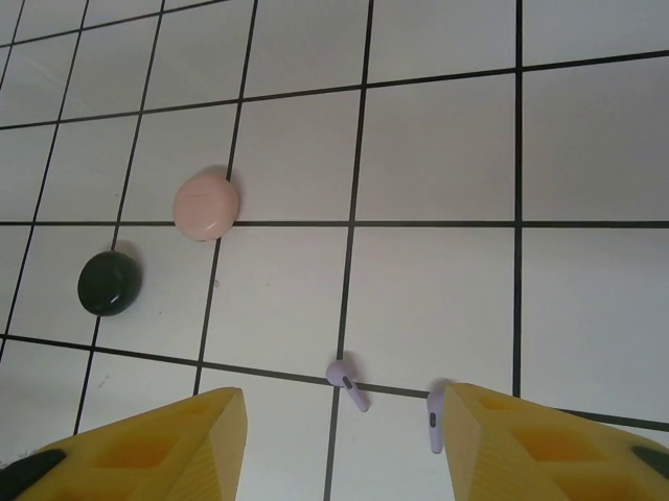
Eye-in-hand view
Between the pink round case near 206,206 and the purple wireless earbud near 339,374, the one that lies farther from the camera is the pink round case.
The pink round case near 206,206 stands 0.019 metres high.
